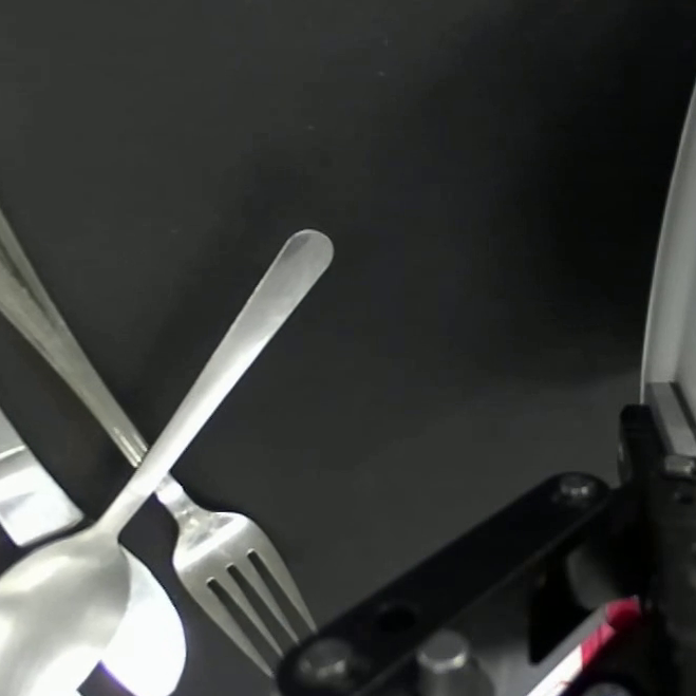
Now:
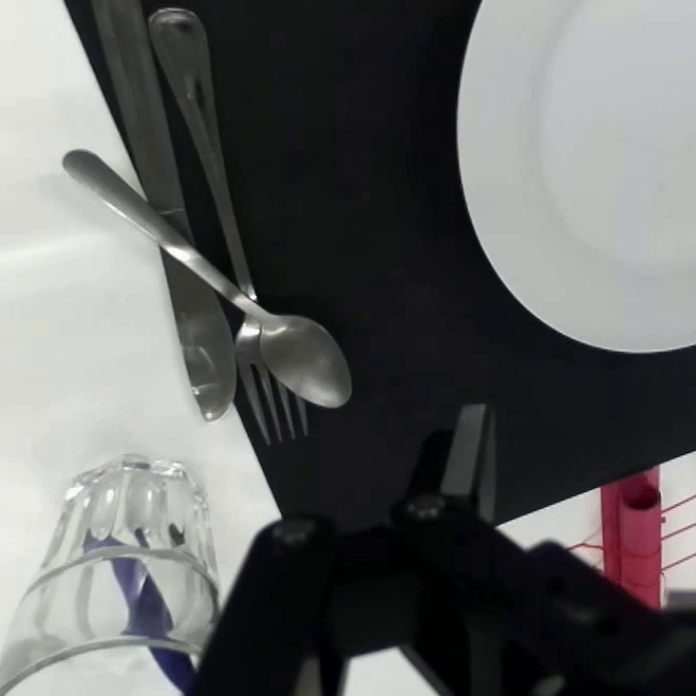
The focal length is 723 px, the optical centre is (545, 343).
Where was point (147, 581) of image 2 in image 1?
out of view
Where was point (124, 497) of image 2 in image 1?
out of view
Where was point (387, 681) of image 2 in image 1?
out of view
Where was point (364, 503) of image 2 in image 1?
out of view
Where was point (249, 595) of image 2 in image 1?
on the gripper
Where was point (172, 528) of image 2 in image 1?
out of view
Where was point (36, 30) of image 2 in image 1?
out of view
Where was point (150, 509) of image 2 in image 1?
out of view
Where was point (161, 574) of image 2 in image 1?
out of view
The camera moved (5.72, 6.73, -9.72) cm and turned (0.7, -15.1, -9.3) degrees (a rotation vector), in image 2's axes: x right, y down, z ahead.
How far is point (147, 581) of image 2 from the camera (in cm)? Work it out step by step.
Same point in image 1: out of view, so can't triangulate
Depth ≈ 27.8 cm
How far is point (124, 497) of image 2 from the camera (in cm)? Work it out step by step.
Same point in image 1: out of view, so can't triangulate
Depth ≈ 31.7 cm
